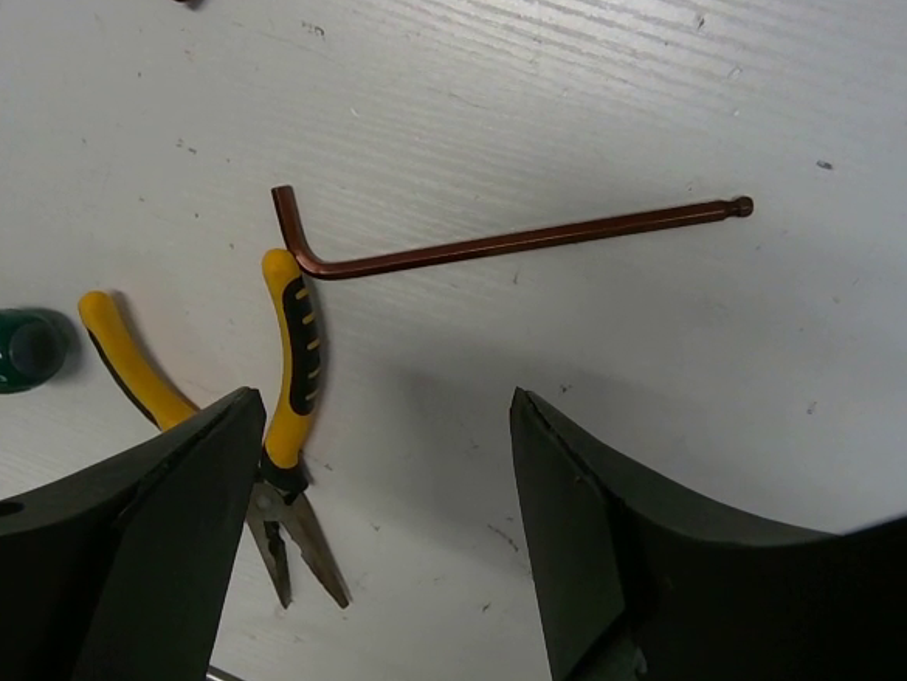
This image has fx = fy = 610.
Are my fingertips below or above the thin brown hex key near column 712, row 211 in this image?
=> below
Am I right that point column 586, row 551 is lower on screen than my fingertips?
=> yes
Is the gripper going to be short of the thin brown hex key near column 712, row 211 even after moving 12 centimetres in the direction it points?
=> no
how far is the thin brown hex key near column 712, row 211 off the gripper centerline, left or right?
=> right by 9.2 centimetres
